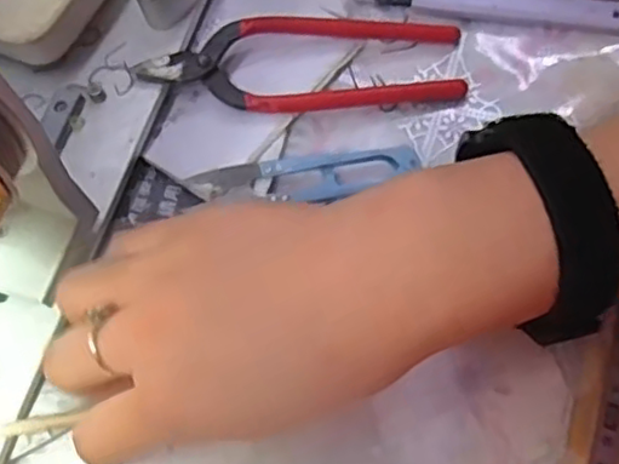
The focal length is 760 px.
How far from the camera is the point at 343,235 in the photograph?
226 mm

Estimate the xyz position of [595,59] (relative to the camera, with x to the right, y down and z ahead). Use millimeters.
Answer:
(135, -82, 355)

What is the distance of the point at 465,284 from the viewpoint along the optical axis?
21.6 cm

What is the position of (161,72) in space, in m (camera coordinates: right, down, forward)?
(-0.066, -0.072, 0.334)

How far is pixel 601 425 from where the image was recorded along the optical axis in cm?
29.8

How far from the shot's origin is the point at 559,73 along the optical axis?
353 millimetres

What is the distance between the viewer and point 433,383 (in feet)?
1.006

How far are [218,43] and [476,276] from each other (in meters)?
0.180

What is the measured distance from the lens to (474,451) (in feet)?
0.975

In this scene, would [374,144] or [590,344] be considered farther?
[374,144]

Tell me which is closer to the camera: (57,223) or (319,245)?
(319,245)

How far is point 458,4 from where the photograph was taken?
363 mm

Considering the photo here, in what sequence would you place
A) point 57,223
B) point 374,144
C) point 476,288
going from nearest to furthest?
point 476,288, point 57,223, point 374,144

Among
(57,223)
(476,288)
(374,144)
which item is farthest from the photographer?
(374,144)

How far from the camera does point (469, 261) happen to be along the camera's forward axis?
8.45 inches

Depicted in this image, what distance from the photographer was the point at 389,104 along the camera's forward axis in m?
0.353

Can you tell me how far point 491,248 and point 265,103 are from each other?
0.155 metres

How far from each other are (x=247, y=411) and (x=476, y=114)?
7.38 inches

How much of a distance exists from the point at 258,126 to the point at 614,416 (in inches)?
7.44

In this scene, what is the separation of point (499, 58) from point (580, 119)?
4.7 centimetres

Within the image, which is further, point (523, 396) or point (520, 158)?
point (523, 396)

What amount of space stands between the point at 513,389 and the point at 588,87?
146 millimetres

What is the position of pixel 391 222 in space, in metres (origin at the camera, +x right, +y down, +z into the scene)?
(0.024, -0.003, 0.221)
